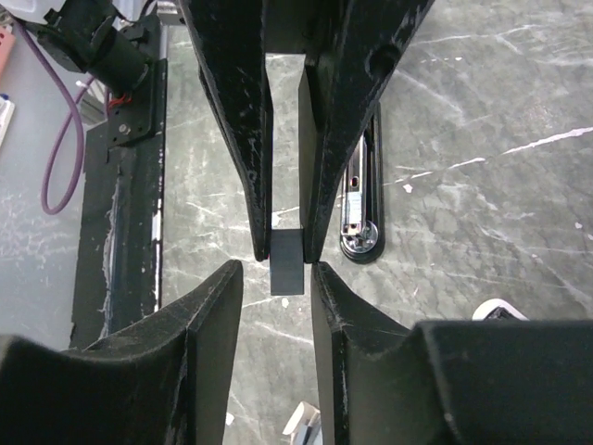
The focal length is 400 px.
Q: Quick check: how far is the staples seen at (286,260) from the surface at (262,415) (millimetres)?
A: Around 234 millimetres, point to point.
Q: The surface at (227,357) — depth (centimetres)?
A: Estimated at 11.5 centimetres.
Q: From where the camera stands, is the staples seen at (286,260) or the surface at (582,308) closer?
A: It's the staples seen at (286,260).
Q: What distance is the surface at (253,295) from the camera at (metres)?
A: Estimated at 0.363 metres.
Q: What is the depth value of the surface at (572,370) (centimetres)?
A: Approximately 3.2 centimetres.
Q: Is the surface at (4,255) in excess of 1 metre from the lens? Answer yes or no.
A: No
